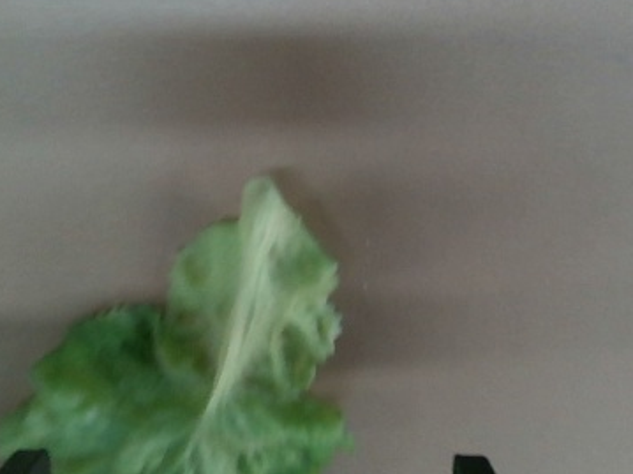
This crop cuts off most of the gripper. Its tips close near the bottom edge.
Q1. Is the lettuce at <196, 441> rightward of where the gripper currently is?
A) Yes
B) No
A1. B) No

Q2. Along the approach vector, what's the offset from the TCP to the lettuce at <196, 441>?
A) 117 millimeters
B) 76 millimeters
A2. B) 76 millimeters

